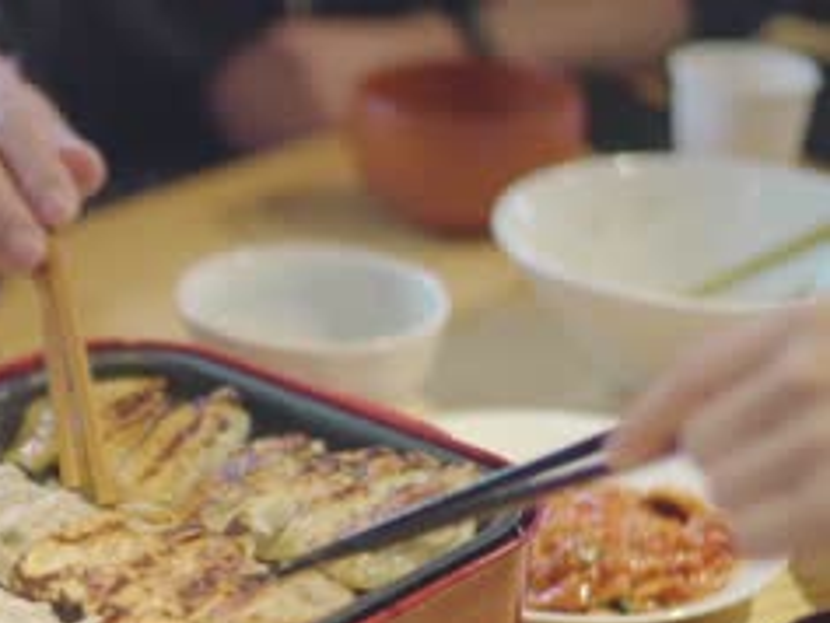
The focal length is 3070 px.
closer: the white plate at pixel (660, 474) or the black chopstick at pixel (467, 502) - the black chopstick
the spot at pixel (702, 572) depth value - 1.24 meters
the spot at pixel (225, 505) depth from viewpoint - 1.19 meters
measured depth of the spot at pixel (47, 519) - 1.16 meters
